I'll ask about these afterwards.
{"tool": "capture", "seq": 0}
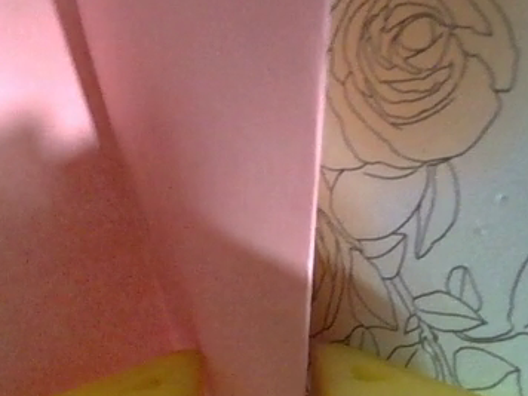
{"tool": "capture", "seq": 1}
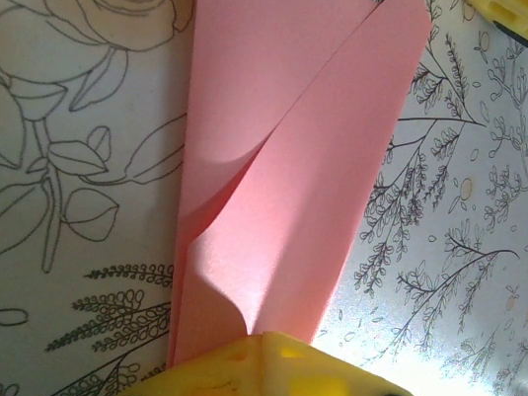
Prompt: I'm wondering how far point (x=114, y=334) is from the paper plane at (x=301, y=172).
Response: 5.4 cm

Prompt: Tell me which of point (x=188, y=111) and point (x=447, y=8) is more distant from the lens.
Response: point (x=447, y=8)

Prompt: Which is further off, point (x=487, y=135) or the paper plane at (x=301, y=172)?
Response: point (x=487, y=135)

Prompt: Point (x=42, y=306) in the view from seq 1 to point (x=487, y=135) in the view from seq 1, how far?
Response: 16.6 cm

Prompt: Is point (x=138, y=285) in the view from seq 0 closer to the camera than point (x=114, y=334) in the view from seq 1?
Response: nope

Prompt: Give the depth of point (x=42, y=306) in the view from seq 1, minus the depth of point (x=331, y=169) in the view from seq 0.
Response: -2.2 cm

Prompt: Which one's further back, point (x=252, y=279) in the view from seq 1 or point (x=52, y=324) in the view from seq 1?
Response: point (x=252, y=279) in the view from seq 1

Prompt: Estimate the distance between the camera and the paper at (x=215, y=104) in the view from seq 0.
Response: 7.7 cm

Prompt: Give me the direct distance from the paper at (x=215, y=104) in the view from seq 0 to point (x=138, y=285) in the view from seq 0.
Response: 3.6 cm

